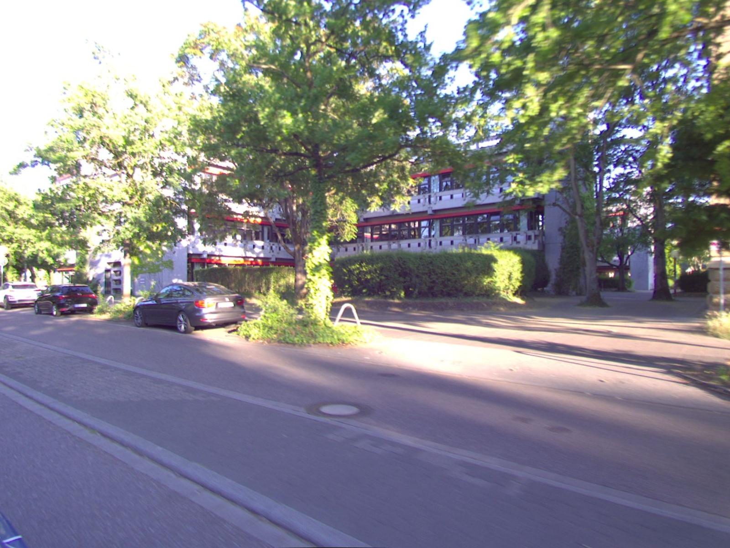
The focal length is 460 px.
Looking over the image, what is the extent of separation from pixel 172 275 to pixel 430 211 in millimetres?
24469

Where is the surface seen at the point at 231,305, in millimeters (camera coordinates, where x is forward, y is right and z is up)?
(13530, -4054, -919)

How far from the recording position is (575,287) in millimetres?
37548

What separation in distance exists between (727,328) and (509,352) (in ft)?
21.3

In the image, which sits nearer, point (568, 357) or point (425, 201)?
point (568, 357)

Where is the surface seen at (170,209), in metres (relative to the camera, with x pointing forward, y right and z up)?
(20.71, -9.06, 2.94)

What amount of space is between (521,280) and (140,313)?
16157 mm

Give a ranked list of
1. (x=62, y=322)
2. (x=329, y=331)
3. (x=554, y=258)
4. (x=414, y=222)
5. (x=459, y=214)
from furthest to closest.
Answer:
(x=414, y=222) → (x=459, y=214) → (x=554, y=258) → (x=62, y=322) → (x=329, y=331)

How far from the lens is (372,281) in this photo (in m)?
20.9

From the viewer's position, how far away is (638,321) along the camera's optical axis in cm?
1568

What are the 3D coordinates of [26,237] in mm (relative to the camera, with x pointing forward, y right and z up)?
(28682, -22299, 2358)

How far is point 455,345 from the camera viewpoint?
10596 millimetres

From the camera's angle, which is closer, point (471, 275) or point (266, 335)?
point (266, 335)

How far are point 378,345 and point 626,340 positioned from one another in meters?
5.86

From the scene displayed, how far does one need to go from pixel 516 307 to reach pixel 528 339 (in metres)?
9.25

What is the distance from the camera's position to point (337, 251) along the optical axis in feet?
169

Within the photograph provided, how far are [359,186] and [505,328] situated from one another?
640cm

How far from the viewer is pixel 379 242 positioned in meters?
53.1

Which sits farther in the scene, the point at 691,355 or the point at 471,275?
the point at 471,275

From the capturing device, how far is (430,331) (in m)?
13.4

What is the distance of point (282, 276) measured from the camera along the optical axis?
2935 centimetres

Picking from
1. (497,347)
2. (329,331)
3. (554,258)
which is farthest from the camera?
(554,258)

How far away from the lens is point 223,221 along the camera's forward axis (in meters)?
28.6
